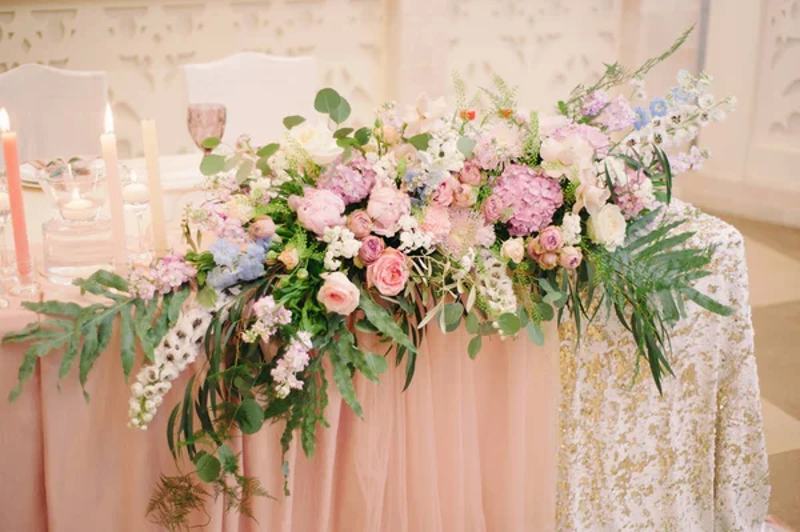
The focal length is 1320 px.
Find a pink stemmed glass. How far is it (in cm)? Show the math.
Pixel: (206, 123)
Edges: (198, 147), (214, 104)
Span in pixels = sqrt((214 - 198)^2 + (147 - 104)^2) = 46 px
Actual span ≈ 8.7 cm
Distance from the camera = focal length * actual span / span in pixels = 1320 * 8.7 / 46 = 249.7 cm
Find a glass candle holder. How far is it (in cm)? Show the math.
Pixel: (76, 222)
Edges: (71, 282), (76, 162)
Span in pixels = sqrt((76 - 71)^2 + (282 - 162)^2) = 120 px
Actual span ≈ 19.6 cm
Distance from the camera = focal length * actual span / span in pixels = 1320 * 19.6 / 120 = 215.6 cm
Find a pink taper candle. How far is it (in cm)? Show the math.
Pixel: (115, 195)
Edges: (107, 106), (123, 275)
Span in pixels = sqrt((123 - 107)^2 + (275 - 106)^2) = 170 px
Actual span ≈ 26.4 cm
Distance from the camera = focal length * actual span / span in pixels = 1320 * 26.4 / 170 = 205.0 cm
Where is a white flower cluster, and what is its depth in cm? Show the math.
Pixel: (167, 366)
Edges: (128, 426), (203, 307)
Span in pixels = sqrt((203 - 128)^2 + (426 - 307)^2) = 141 px
Actual span ≈ 21.2 cm
Distance from the camera = focal length * actual span / span in pixels = 1320 * 21.2 / 141 = 198.5 cm
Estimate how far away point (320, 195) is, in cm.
199.7
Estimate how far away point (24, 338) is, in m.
1.968
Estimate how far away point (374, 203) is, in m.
2.006
